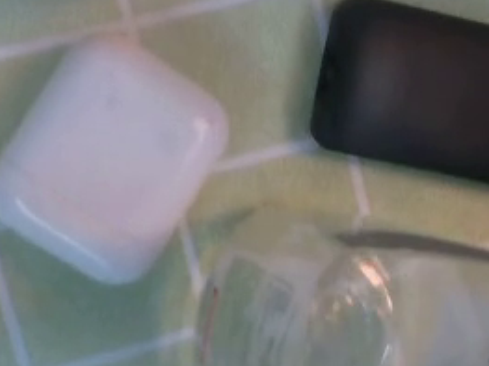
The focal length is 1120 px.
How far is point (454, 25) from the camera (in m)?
0.281
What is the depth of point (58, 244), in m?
0.266
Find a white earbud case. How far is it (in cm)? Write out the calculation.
Pixel: (112, 156)
Edges: (49, 252), (168, 66)
Size in pixels = √((168 - 49)² + (252 - 66)²) = 221 px
Real size ≈ 5.2 cm
Depth = focal length · real size / size in pixels = 1120 · 5.2 / 221 = 26.4 cm
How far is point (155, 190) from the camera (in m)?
0.264
